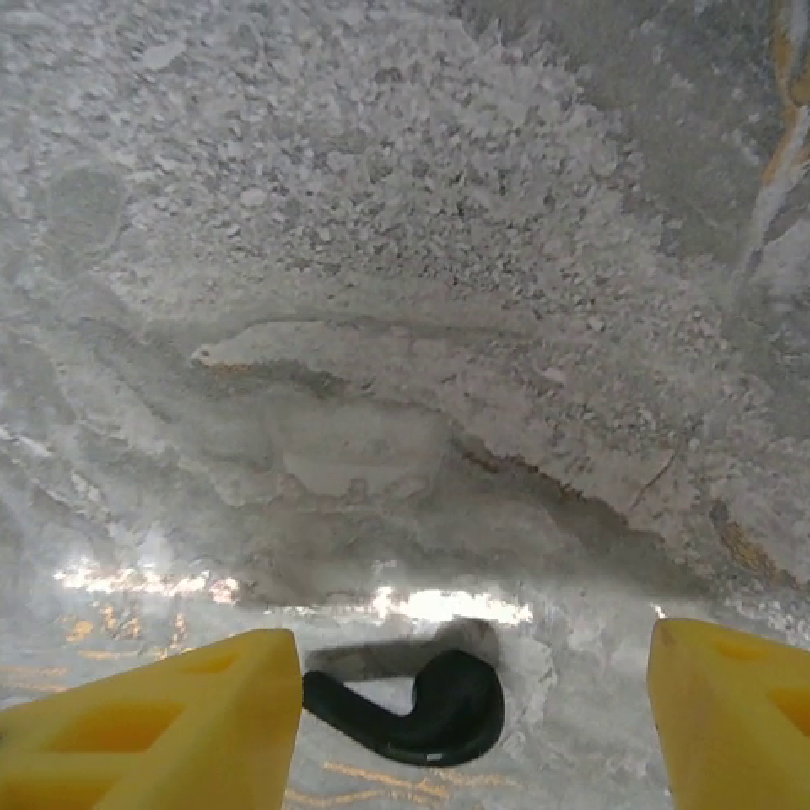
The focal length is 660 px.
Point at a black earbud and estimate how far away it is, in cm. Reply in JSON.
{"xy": [421, 709], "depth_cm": 10.1}
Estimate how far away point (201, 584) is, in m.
0.105
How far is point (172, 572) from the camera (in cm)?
10.4
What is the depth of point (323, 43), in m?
0.084
